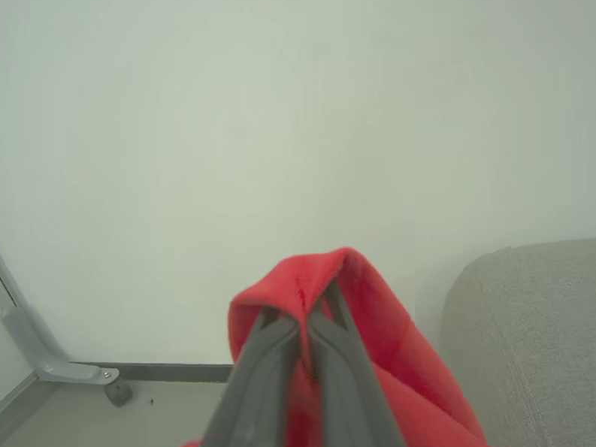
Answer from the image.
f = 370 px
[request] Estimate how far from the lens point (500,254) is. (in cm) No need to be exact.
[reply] 47
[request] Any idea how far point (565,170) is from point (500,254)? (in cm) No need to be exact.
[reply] 14
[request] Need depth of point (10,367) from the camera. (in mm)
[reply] 762
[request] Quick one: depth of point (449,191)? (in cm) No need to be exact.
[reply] 52
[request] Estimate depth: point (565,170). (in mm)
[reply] 470
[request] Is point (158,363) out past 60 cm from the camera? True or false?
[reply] True
